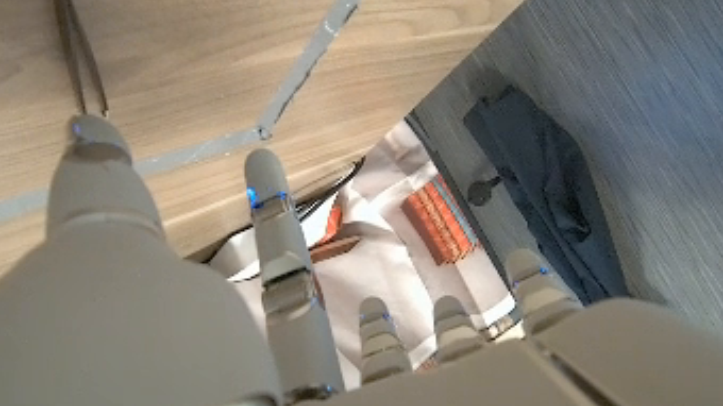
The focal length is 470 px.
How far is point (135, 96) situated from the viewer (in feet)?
0.625

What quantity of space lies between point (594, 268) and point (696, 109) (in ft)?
1.557

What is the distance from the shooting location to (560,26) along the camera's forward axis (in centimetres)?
146.8

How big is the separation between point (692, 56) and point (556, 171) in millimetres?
407

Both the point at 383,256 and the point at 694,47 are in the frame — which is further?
the point at 694,47

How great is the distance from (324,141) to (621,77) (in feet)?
4.250

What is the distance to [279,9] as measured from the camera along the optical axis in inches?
8.02

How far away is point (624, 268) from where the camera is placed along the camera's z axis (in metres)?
1.601

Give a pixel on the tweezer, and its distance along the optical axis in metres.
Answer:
[69,18], 0.137 metres

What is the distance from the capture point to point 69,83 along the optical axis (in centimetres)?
16.2

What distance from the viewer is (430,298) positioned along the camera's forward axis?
66.3 centimetres

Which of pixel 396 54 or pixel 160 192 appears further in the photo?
pixel 396 54

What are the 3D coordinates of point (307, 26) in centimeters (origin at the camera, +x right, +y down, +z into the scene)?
(-2.7, -7.5, 22.8)

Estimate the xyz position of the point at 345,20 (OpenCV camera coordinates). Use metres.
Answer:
(-0.010, -0.082, 0.244)

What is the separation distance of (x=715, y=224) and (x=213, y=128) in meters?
1.591

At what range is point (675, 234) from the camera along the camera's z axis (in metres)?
1.498

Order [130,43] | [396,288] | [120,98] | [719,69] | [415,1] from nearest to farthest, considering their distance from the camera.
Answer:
[130,43] → [120,98] → [415,1] → [396,288] → [719,69]

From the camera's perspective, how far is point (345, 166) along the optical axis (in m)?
0.527
